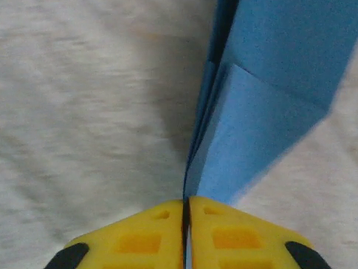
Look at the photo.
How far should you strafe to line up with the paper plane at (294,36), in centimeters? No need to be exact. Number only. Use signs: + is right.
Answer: 5
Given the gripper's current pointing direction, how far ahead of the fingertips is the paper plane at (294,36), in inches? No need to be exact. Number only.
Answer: 3
